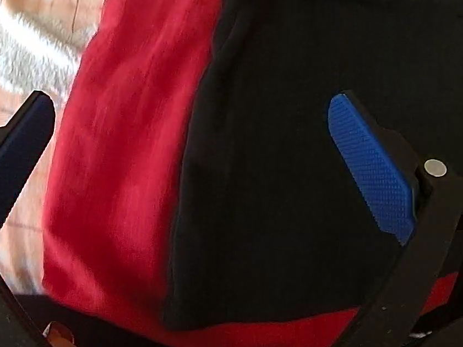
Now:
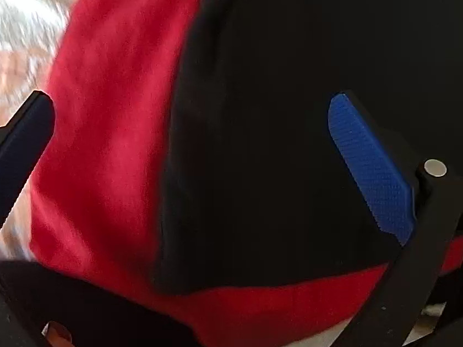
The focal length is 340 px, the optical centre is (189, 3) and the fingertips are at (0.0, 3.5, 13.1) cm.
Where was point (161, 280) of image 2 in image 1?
[170, 318]
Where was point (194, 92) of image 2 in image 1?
[204, 145]
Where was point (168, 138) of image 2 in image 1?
[179, 187]
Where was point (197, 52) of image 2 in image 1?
[208, 104]
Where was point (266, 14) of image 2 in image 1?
[275, 62]
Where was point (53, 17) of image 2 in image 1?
[64, 61]
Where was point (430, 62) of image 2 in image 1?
[435, 102]
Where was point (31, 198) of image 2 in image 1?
[43, 238]
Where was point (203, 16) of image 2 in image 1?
[214, 67]
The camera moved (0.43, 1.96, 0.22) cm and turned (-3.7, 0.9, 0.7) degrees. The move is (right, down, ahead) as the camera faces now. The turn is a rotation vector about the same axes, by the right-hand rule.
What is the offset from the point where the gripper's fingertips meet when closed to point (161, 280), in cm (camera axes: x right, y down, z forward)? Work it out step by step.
In image 1: (170, 318)
Lens distortion: too large to triangulate
Estimated depth: about 14.1 cm
Right of the camera: about -1.6 cm
Down from the camera: about 15.4 cm
Offset = (right, down, depth) - fingertips = (-1.6, 15.4, 14.1) - (0.0, 3.5, 13.1) = (-1.6, 11.9, 1.0) cm
Would the fingertips close on that exact spot? no
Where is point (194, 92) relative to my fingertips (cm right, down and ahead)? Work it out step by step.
In image 1: (204, 145)
Lens distortion: too large to triangulate
Estimated depth: about 19.6 cm
Right of the camera: about 0.3 cm
Down from the camera: about 5.3 cm
Offset = (right, down, depth) - fingertips = (0.3, 5.3, 19.6) - (0.0, 3.5, 13.1) = (0.3, 1.8, 6.5) cm
Would the fingertips close on that exact spot? no
